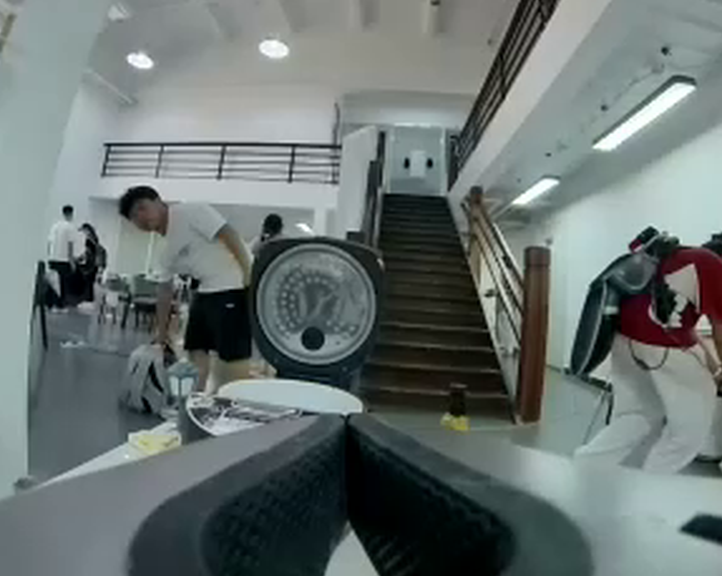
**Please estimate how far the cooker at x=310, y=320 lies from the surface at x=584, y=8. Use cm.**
around 233.4 cm

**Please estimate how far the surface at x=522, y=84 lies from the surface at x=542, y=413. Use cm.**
around 268.5 cm

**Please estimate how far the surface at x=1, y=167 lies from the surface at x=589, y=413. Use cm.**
around 378.5 cm

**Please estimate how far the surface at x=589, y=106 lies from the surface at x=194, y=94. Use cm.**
around 657.1 cm

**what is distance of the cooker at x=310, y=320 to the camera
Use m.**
around 0.730 m

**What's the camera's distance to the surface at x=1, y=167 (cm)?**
around 88.5 cm

